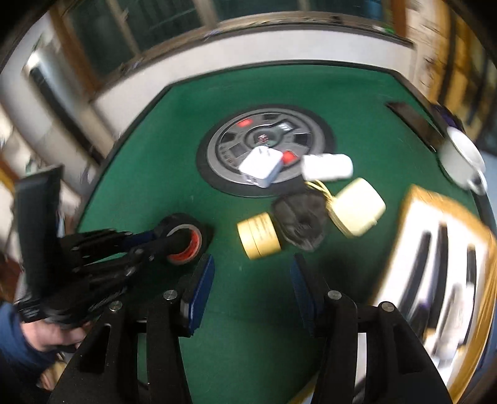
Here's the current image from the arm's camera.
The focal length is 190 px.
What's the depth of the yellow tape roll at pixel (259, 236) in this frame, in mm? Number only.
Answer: 181
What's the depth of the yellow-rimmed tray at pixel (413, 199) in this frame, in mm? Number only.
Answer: 166
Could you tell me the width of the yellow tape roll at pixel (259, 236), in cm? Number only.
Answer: 3.4
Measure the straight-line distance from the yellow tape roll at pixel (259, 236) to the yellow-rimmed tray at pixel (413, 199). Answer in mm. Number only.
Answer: 191
